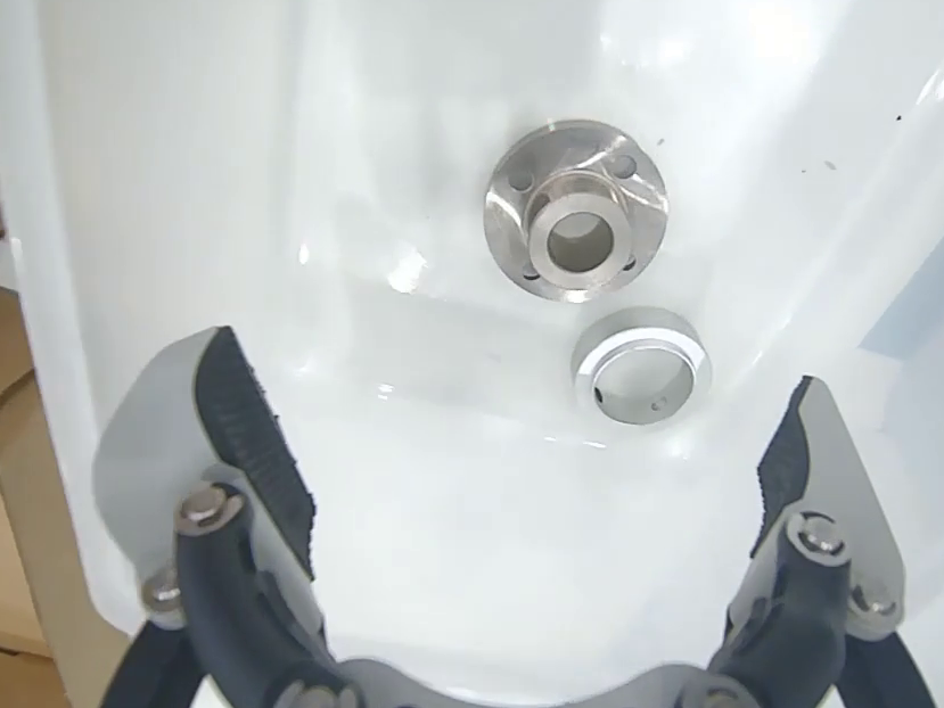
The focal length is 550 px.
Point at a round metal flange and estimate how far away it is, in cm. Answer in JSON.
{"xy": [575, 212], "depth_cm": 14.8}
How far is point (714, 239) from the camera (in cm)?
17.8
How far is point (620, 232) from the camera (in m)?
0.15
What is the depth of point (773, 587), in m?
0.08
